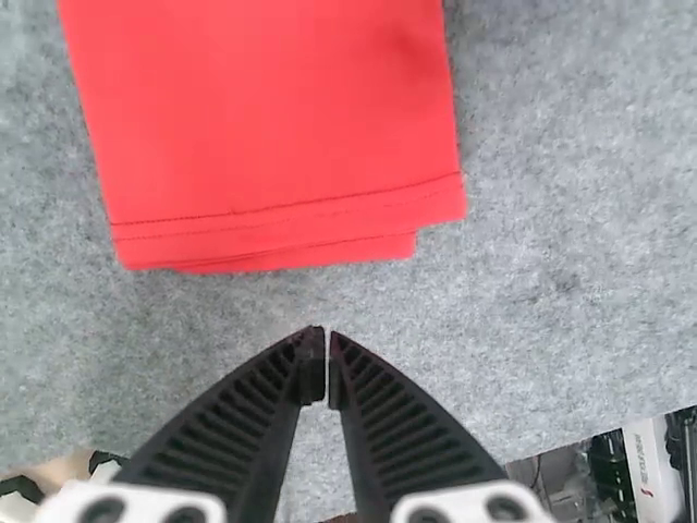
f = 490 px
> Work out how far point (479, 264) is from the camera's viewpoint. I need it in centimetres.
25.6
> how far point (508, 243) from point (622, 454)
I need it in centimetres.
115.0
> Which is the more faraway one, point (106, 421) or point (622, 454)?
point (622, 454)
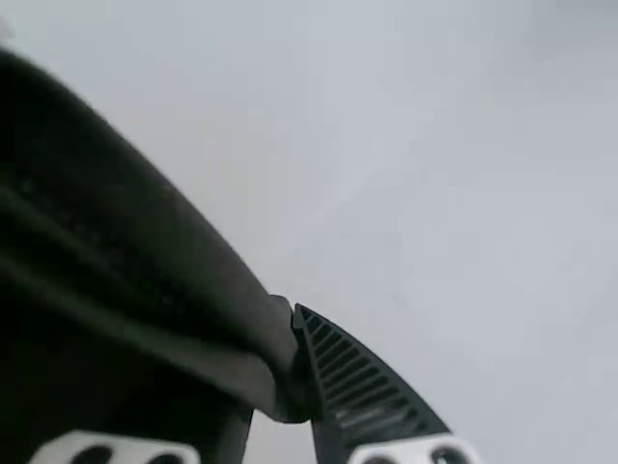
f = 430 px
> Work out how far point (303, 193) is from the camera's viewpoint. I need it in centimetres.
38.5
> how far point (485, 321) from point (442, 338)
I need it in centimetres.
3.9
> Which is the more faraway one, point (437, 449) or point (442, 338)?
point (442, 338)
